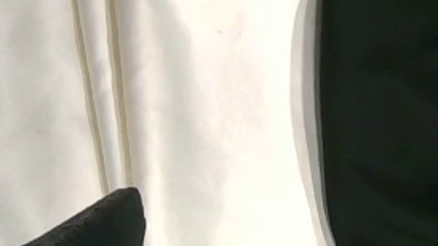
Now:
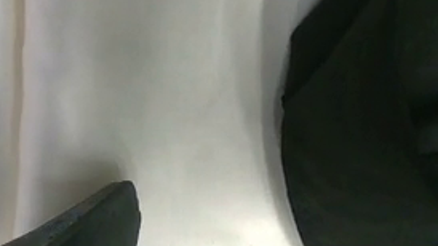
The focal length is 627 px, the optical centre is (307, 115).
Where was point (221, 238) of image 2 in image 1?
[238, 217]
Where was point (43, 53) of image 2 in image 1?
[137, 132]
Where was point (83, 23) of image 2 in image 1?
[152, 114]
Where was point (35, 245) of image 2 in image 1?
on the gripper
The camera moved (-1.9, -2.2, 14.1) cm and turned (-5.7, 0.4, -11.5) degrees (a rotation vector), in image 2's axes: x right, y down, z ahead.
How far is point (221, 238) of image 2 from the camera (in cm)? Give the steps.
In image 1: (238, 217)
Lens distortion: small
Without the rotation = (238, 217) rotated by (5.7, -0.4, 11.5) degrees = (222, 138)
Disparity in y = 138 - 238 = -100 px
Pixels from centre = 138 - 115 = 23 px
Depth = (focal length · move down - pixels from centre · move ahead) / disparity = (627 · (-2.2) - 23 · 14.1) / (-100) = (-1379.4 - 324.3) / (-100) = -1703.7 / (-100) = 17.0 cm
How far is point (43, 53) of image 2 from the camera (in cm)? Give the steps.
In image 1: (137, 132)
Lens distortion: small
Without the rotation = (137, 132) rotated by (5.7, -0.4, 11.5) degrees = (138, 35)
Disparity in x = 138 - 43 = 95 px
Pixels from centre = 138 - 307 = -169 px
Depth = (focal length · move right - pixels from centre · move ahead) / disparity = (627 · (-1.9) - (-169) · 14.1) / 95 = (-1191.3 - (-2382.9)) / 95 = 1191.6 / 95 = 12.5 cm
